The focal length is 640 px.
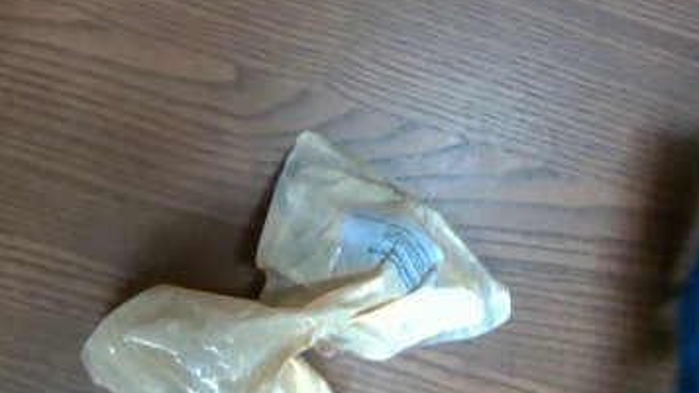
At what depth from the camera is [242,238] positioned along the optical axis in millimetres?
347

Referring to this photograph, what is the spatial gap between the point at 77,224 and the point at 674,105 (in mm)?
338

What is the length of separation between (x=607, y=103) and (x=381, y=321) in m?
0.182

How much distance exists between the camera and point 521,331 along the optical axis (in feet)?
1.204

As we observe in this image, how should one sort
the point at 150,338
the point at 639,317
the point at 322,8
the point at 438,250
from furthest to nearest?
the point at 639,317
the point at 322,8
the point at 438,250
the point at 150,338

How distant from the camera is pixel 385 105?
0.353 meters

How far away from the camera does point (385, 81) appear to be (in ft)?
1.155

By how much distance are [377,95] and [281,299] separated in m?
0.122

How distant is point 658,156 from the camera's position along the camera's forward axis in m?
0.371

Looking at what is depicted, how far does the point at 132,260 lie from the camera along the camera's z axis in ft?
1.120

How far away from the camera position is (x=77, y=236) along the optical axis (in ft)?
1.108

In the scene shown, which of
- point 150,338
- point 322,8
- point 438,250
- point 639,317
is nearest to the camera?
point 150,338

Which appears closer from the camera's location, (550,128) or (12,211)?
(12,211)

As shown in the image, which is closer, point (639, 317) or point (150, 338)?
point (150, 338)

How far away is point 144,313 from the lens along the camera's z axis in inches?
12.18

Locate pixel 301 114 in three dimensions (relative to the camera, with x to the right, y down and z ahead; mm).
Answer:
(-27, -44, 348)

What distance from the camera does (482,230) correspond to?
36.2 cm

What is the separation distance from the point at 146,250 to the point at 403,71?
0.171 m

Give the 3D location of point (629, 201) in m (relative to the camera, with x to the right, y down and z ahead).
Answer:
(0.158, 0.003, 0.370)

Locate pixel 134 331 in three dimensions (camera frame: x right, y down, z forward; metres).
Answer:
(-0.105, 0.066, 0.304)

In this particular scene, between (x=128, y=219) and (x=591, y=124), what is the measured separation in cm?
26.2

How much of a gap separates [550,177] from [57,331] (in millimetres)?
286

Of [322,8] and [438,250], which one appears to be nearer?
[438,250]
